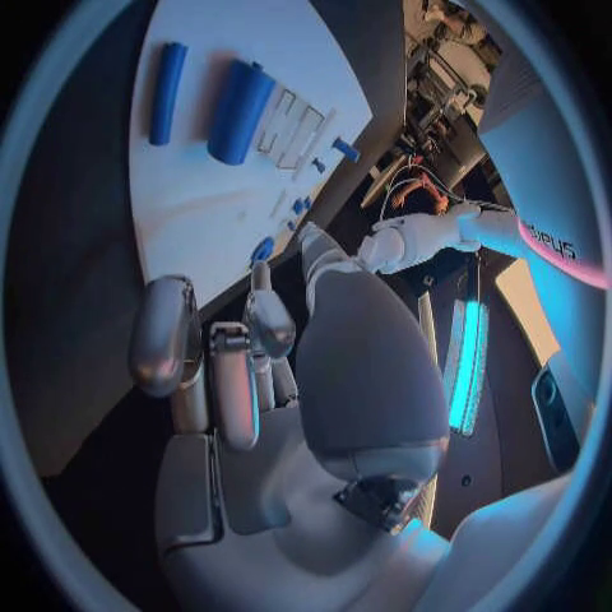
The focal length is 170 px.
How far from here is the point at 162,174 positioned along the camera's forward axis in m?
0.09

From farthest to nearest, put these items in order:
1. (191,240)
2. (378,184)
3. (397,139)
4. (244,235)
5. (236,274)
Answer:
1. (378,184)
2. (397,139)
3. (236,274)
4. (244,235)
5. (191,240)

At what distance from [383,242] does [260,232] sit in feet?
0.88

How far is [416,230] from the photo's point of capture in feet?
1.17

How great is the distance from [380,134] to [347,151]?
0.28 metres

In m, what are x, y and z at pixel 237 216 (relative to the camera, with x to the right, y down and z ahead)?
(-0.086, -0.098, 0.213)

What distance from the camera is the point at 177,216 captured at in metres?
0.13

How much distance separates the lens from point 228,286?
364 mm

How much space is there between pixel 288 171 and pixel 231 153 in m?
0.14

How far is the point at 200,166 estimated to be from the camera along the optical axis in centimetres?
11.5

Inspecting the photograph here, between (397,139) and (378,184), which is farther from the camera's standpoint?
(378,184)

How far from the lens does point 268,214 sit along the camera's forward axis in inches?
10.91

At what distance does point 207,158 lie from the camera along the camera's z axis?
0.12m

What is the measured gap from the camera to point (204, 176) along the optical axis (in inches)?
4.98

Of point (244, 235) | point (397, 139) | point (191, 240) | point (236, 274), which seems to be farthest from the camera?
point (397, 139)

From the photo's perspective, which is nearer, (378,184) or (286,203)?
(286,203)

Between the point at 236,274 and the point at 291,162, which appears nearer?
the point at 291,162

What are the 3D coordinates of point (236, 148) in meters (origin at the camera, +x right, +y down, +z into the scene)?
(-0.047, -0.092, 0.101)

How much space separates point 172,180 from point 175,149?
0.02 metres

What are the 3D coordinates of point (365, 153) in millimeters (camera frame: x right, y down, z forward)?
(190, -358, 410)

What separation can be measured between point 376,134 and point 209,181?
1.495ft

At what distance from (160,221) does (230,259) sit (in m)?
0.17

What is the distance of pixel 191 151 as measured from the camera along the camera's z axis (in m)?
0.10
